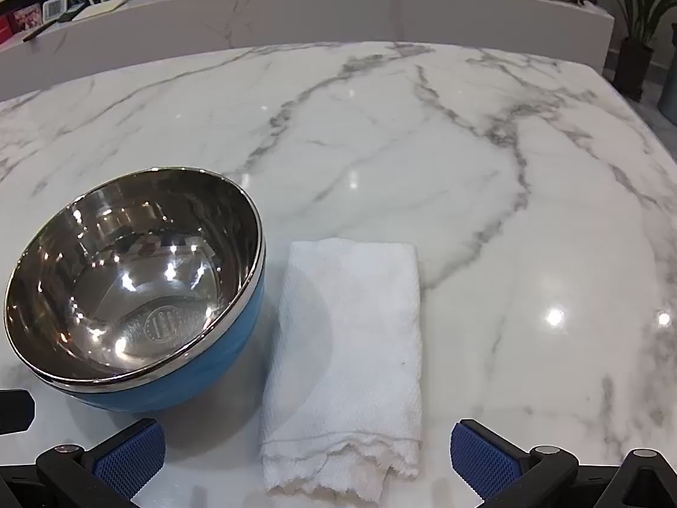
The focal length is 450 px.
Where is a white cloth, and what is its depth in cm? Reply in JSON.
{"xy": [343, 395], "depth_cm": 20.9}
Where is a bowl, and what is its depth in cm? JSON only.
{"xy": [133, 298], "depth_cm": 23.1}
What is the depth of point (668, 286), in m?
0.250
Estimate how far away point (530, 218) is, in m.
0.293
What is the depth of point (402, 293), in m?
0.249
